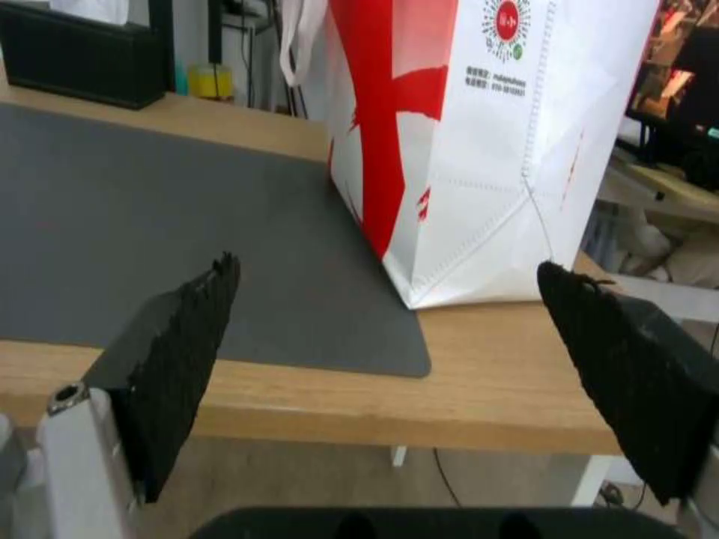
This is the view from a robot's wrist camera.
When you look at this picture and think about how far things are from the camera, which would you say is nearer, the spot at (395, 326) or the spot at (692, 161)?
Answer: The spot at (395, 326)
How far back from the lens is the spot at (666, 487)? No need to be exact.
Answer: About 8 cm
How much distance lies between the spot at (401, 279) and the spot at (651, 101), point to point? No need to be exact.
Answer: About 143 cm
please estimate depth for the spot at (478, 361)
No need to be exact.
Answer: About 36 cm
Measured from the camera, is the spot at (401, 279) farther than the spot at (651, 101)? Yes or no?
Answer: No
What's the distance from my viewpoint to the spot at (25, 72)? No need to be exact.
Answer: About 62 cm
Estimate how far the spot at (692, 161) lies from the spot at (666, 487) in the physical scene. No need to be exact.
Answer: About 155 cm
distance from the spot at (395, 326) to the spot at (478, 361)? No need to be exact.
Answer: About 8 cm
